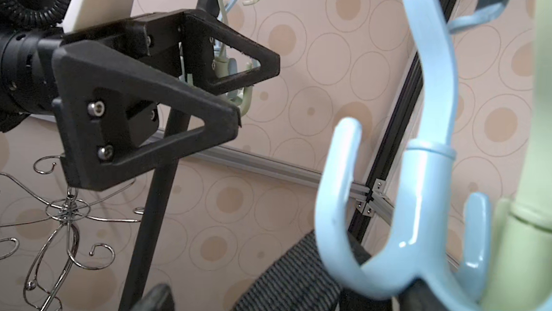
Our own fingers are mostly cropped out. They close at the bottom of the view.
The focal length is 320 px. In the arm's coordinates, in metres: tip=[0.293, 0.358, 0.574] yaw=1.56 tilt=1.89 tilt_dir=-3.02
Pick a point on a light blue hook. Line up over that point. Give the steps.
Light blue hook: at (412, 257)
Going straight down, the gripper lands at: (288, 297)
Gap right in the image ≈ 0.026 m
Gap up in the image ≈ -0.006 m (measured parallel to the ground, though from here the point appears above the landing spot)
Image right, in the arm's axes = (cos(yaw), sin(yaw)) = (cos(1.56), sin(1.56)) = (0.011, 1.000)
Image up, in the arm's axes = (-sin(yaw), cos(yaw)) = (-1.000, 0.011)
Move = gap right × image right + gap up × image up = 0.026 × (0.011, 1.000) + (-0.006) × (-1.000, 0.011) = (0.006, 0.026) m
New position = tip + move = (0.293, 0.358) + (0.006, 0.026) = (0.299, 0.384) m
Length of the move = √(0.006² + 0.026²) = 0.027 m
Lined up already (within 0.02 m)? 0.027 ≥ 0.02, so no
